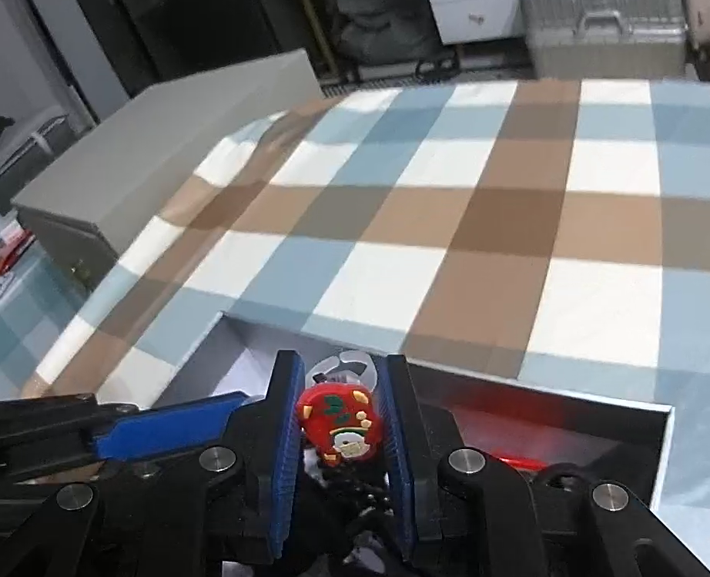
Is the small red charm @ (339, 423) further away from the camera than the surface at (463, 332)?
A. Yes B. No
B
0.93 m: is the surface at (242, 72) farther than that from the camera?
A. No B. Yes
A
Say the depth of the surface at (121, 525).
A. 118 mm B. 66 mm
B
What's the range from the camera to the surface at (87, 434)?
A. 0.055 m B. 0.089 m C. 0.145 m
C
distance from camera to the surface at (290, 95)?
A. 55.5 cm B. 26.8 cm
A
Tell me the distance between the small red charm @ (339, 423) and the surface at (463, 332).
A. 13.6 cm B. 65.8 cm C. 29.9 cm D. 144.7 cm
A
